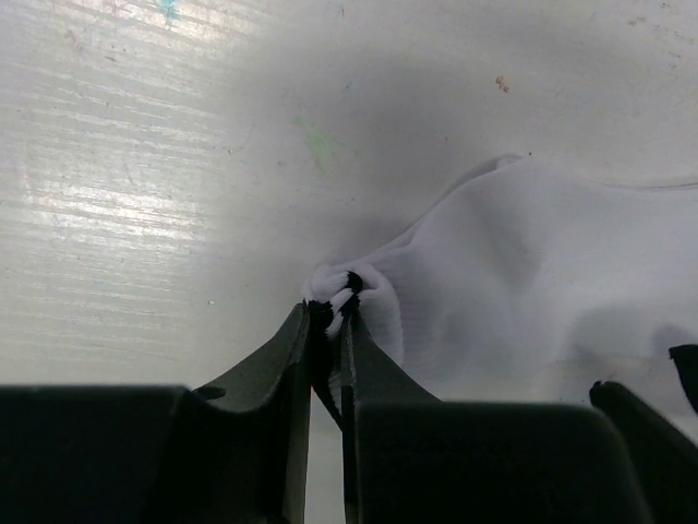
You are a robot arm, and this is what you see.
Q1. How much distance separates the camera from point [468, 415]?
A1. 3.3 centimetres

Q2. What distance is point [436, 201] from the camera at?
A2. 15.3 centimetres

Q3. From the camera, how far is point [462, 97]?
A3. 14.0 centimetres

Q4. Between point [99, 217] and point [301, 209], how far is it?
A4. 6.5 centimetres

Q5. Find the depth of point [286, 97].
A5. 13.2 centimetres

